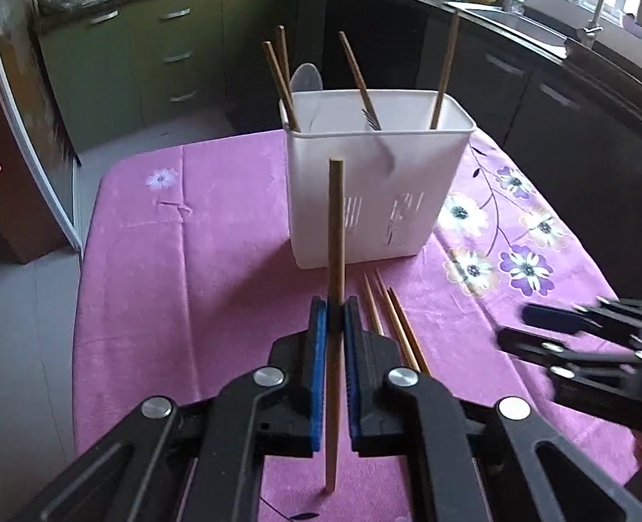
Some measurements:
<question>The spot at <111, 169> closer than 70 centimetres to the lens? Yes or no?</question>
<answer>Yes.</answer>
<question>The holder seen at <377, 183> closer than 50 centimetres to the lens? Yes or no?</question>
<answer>Yes.</answer>
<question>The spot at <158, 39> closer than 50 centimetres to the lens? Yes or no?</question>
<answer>No.</answer>
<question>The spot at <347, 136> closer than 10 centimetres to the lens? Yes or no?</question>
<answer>No.</answer>
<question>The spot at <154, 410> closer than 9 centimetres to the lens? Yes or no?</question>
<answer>Yes.</answer>
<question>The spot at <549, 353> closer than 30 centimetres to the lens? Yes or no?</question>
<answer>Yes.</answer>
